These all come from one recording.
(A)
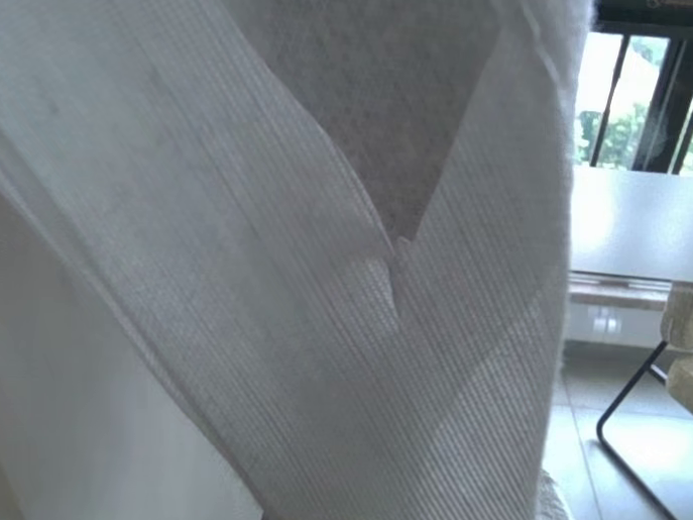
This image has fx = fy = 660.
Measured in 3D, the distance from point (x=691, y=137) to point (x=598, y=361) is 0.74 meters.
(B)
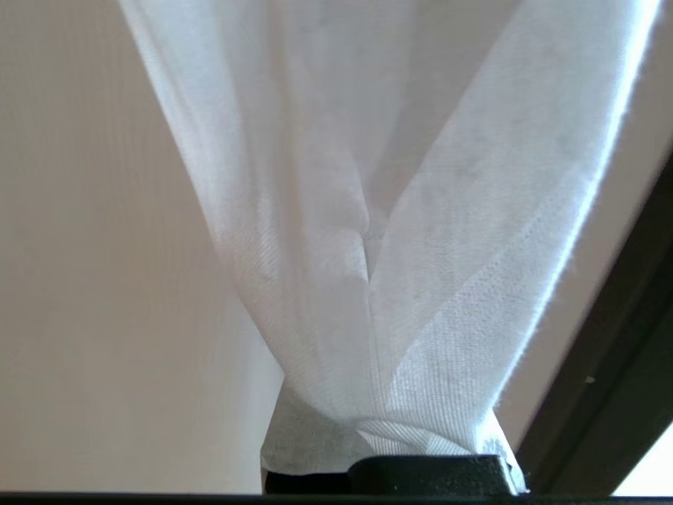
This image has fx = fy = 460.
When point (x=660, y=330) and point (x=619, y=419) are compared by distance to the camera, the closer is point (x=660, y=330).
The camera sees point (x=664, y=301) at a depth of 0.30 meters.
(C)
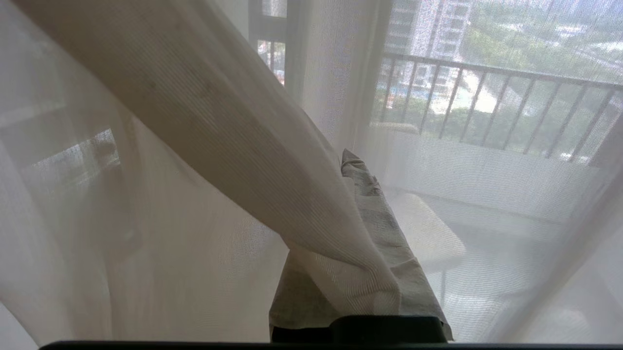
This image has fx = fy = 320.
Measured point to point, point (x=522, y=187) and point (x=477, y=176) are 0.06 meters apart.
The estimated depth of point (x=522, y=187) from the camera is 0.41 meters.
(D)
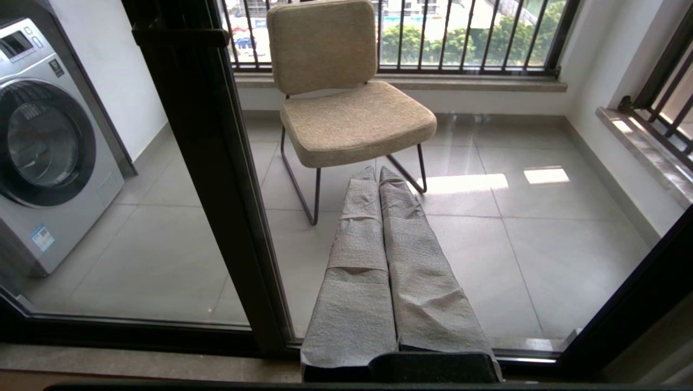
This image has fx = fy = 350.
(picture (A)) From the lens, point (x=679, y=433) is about 1.90 meters away.
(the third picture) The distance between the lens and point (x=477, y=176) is 0.41 meters.
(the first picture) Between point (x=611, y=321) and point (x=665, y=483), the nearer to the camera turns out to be point (x=665, y=483).
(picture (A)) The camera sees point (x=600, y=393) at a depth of 2.05 meters.
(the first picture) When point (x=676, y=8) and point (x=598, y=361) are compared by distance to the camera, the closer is point (x=676, y=8).
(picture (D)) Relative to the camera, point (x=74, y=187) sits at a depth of 1.41 meters.
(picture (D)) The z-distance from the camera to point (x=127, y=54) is 1.72 meters.
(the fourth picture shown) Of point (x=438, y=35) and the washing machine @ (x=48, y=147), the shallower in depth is the washing machine @ (x=48, y=147).
